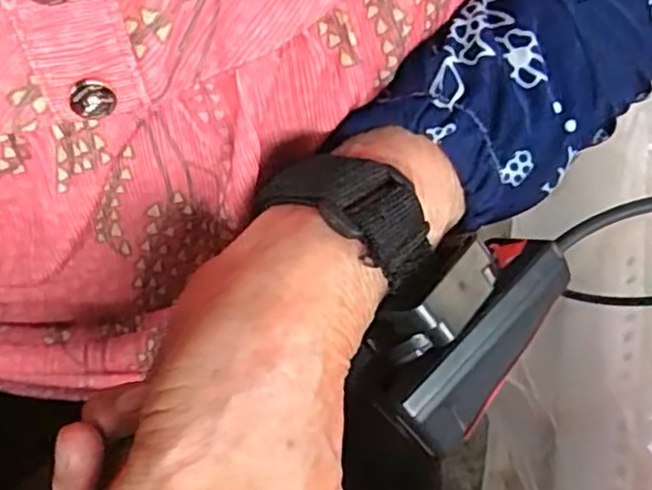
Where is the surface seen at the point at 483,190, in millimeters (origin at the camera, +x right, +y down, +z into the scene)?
(48, -17, 207)

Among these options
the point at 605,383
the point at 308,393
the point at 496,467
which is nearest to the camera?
the point at 308,393

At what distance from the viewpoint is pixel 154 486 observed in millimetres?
164

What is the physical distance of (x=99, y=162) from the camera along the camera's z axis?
20.2 centimetres

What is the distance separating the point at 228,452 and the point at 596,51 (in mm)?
171

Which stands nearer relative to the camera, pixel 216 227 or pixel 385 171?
pixel 385 171

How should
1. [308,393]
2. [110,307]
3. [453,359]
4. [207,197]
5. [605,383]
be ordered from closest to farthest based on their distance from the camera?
[308,393]
[453,359]
[207,197]
[110,307]
[605,383]

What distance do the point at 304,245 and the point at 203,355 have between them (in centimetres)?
3.8

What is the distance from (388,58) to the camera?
0.683 ft

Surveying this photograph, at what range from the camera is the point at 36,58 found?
179mm

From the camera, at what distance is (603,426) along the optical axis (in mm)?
430

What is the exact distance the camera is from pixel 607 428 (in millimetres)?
425

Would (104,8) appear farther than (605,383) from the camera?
No

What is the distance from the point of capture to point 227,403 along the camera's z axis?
0.541 ft

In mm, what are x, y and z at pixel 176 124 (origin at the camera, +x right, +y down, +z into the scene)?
(-45, -36, 206)

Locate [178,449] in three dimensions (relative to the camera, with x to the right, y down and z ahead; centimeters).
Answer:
(-3.5, 4.9, 16.3)

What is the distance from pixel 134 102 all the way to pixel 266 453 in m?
0.103

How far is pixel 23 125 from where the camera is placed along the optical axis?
0.190 metres

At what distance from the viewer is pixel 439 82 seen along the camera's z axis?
20.9cm

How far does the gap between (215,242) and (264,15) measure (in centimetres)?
8.9

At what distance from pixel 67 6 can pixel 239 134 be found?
2.23 inches

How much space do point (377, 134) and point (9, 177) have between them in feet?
0.372
